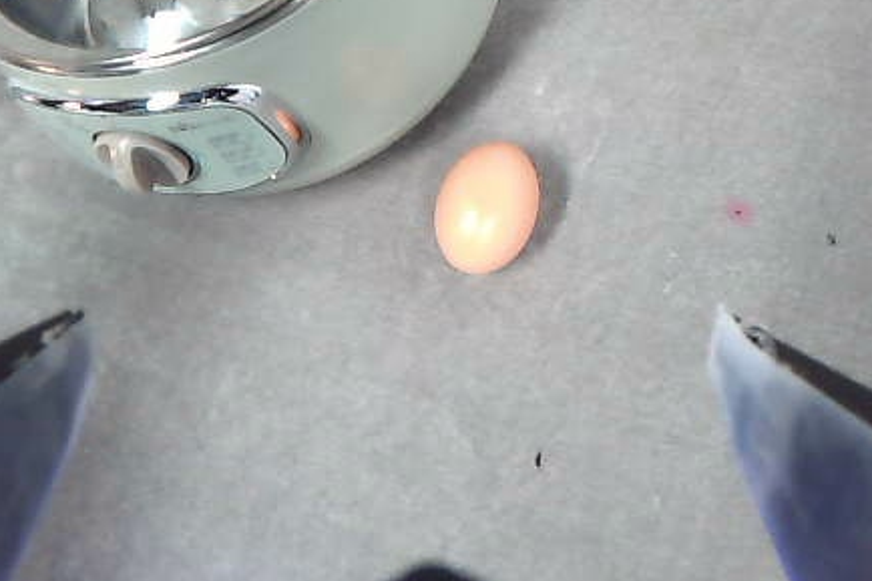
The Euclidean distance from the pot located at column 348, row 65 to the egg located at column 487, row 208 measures 8cm.
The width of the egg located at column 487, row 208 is 4cm.
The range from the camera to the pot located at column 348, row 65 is 35cm.
